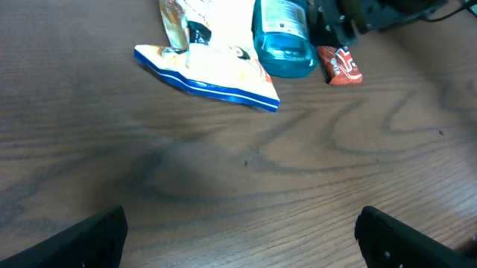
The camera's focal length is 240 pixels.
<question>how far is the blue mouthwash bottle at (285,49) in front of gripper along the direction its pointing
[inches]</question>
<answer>8.4 in</answer>
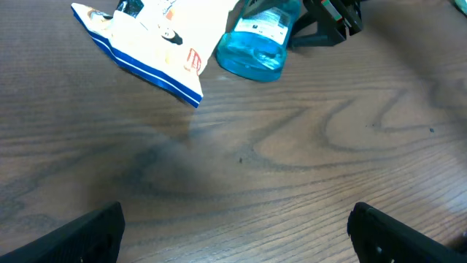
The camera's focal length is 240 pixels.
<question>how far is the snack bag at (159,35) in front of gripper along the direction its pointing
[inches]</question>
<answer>5.9 in</answer>
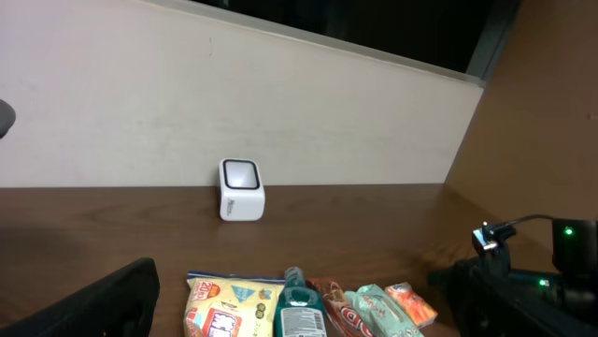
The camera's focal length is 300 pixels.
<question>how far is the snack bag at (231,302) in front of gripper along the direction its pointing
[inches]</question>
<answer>7.6 in</answer>
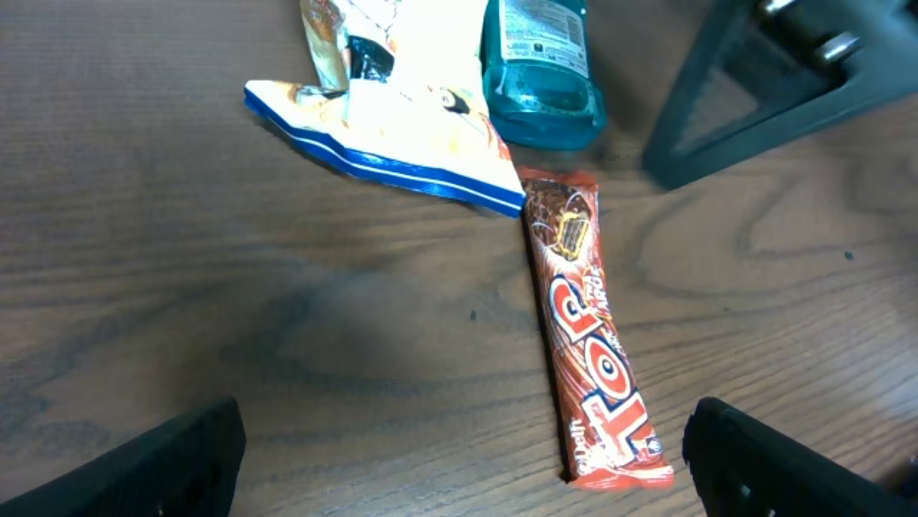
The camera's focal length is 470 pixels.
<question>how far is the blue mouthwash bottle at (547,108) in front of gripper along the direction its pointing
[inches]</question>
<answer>8.1 in</answer>
